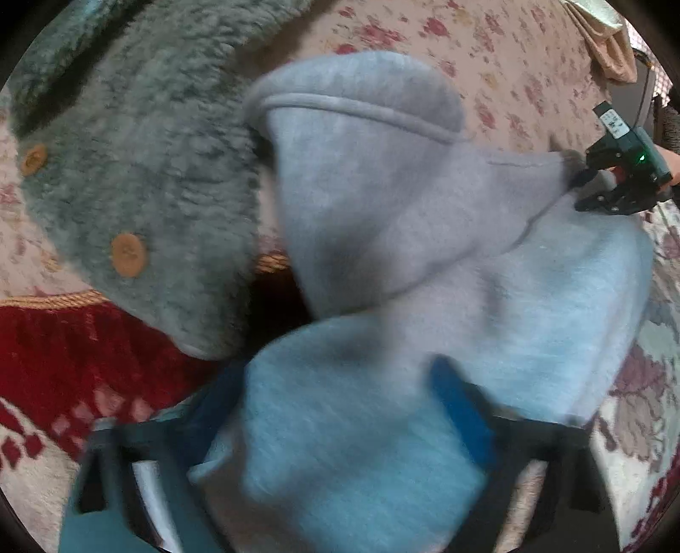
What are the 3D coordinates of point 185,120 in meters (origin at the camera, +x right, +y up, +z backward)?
(-0.077, 0.083, -0.095)

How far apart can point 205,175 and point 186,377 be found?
135 mm

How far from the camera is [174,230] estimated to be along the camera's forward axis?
124 mm

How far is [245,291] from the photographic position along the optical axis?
0.522 ft

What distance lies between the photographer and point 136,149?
9.3cm

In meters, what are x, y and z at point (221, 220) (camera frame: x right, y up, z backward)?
(-0.066, 0.036, -0.134)

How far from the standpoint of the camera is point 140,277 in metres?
0.128

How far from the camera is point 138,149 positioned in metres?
0.093

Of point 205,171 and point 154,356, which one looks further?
point 154,356

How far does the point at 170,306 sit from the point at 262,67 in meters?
0.172

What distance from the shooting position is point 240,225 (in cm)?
14.6

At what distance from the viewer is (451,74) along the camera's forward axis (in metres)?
0.170

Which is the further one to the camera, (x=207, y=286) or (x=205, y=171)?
(x=207, y=286)

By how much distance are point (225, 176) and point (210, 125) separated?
0.101 ft

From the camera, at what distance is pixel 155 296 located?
0.133 metres

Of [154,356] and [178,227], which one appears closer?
[178,227]

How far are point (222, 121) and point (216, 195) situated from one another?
0.043 m

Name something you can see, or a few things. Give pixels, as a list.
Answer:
- fuzzy grey-green coat (128, 149)
